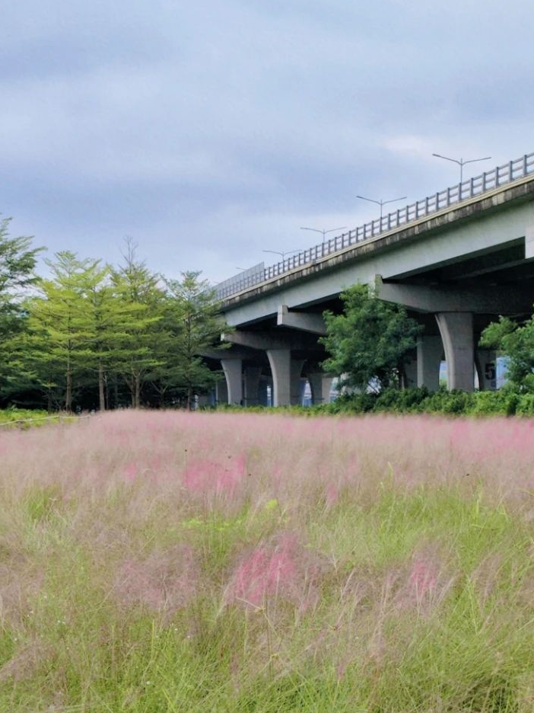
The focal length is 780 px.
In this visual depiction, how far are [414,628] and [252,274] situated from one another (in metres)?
57.9

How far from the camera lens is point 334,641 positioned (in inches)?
128

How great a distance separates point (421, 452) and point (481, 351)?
63.4 metres

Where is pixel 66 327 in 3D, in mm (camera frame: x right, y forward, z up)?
(-13055, 50604, 1864)

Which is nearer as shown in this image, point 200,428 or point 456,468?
point 456,468

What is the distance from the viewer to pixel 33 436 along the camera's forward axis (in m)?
12.7

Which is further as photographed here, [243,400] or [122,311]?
[243,400]

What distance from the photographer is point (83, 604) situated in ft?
12.0

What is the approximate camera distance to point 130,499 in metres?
6.30

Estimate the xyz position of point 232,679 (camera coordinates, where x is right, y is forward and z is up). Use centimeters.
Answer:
(-13, 292, -123)

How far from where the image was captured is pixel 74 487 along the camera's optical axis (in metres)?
7.03

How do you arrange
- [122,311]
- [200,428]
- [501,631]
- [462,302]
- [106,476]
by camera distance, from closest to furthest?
[501,631]
[106,476]
[200,428]
[462,302]
[122,311]

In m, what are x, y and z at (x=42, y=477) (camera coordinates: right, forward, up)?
(-2.19, 7.50, -1.19)

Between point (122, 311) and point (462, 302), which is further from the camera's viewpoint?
point (122, 311)

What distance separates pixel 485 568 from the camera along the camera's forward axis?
4.43m

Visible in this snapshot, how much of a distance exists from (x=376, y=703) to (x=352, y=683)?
0.11 meters

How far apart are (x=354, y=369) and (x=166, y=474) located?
33017 mm

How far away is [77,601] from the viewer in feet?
12.1

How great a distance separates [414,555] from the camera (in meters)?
4.48

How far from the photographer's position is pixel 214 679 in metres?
3.06

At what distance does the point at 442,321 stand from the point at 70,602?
3826cm

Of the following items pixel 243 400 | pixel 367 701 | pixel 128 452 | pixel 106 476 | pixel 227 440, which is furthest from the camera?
pixel 243 400

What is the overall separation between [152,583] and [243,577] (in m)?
0.46
